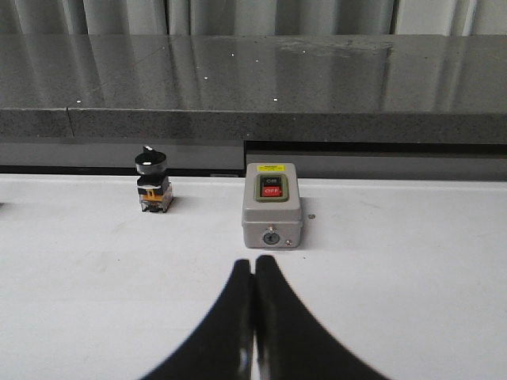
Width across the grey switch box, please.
Approx. 0.057 meters
